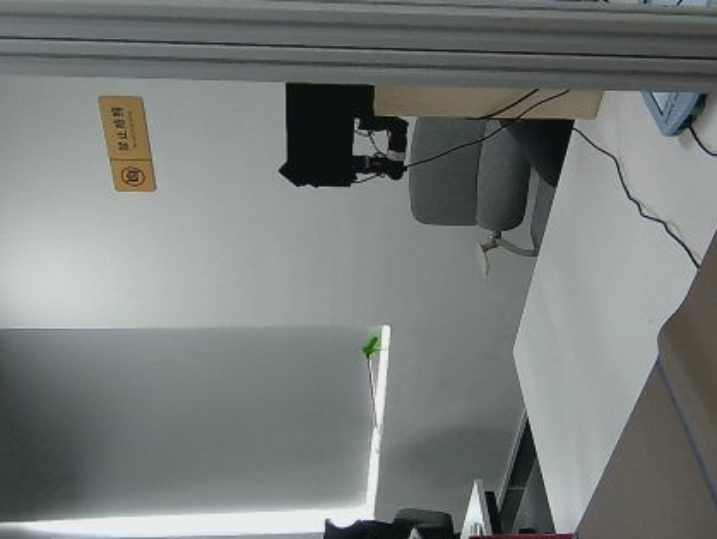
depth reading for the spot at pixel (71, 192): 3.0 metres
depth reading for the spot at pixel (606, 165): 1.3 metres
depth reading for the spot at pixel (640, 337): 1.2 metres
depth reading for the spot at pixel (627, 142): 1.3 metres
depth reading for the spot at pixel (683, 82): 0.6 metres
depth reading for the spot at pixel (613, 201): 1.3 metres
